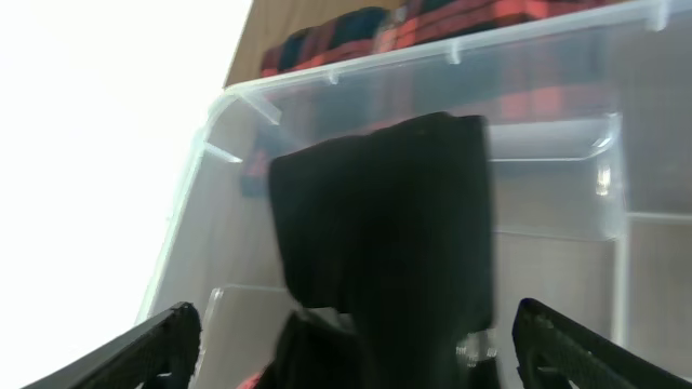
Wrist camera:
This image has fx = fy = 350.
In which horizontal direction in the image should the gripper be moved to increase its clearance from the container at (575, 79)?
Left.
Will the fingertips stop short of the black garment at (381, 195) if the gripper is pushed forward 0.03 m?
Yes.
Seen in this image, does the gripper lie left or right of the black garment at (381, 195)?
Left.
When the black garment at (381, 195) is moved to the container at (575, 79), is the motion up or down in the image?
Up.
